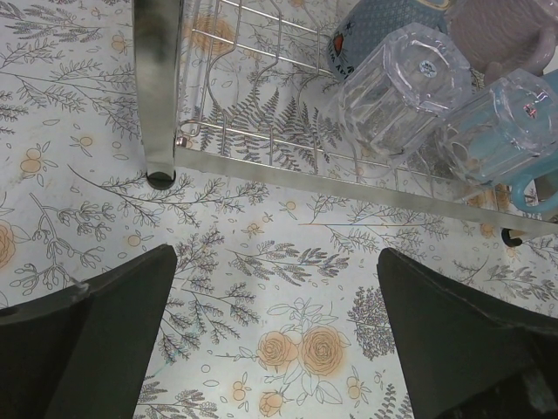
Is the grey-blue cup at pixel <372, 19> to the gripper's left or to its right?

Right.

how far till the fingertips are even with the grey-blue cup at pixel <372, 19>
Measure in centimeters.

19.5 cm.

